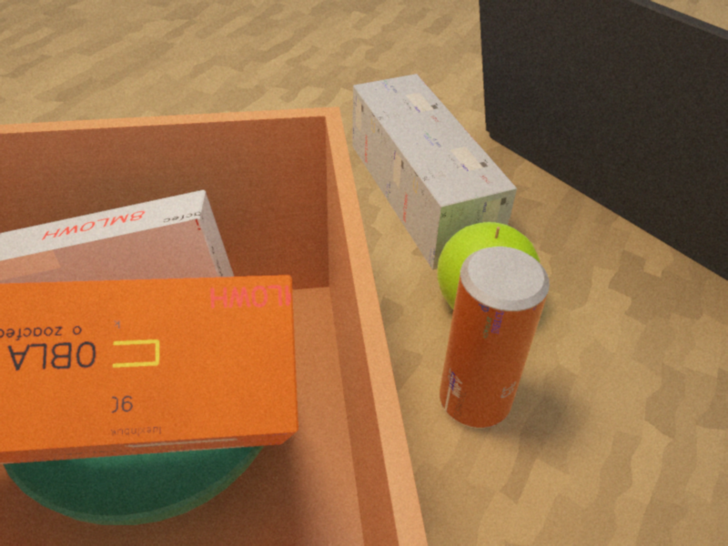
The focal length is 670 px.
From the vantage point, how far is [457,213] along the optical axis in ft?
1.798

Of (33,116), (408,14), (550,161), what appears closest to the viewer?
(550,161)

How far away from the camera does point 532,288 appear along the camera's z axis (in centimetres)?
38.9

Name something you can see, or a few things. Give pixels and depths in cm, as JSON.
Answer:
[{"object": "box", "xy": [426, 163], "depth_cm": 57.5}, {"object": "can", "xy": [491, 334], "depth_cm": 39.9}]

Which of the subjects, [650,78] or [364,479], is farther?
[650,78]

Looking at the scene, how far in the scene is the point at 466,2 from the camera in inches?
38.65

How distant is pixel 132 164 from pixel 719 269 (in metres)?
0.492

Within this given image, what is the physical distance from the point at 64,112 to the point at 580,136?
1.827 feet

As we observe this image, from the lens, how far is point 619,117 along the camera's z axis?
1.834 ft

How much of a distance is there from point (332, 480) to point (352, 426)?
0.044m

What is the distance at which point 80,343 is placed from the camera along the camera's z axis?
0.768 ft

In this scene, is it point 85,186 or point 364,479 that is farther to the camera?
point 85,186

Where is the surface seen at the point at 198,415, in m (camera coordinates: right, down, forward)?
(-0.058, 0.050, 0.233)

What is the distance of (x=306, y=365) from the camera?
1.668ft

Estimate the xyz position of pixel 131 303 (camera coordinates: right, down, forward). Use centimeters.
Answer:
(-8.4, 1.1, 24.0)

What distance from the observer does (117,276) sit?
0.375 meters

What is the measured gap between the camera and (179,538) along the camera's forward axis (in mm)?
414

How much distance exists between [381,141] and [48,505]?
410 millimetres
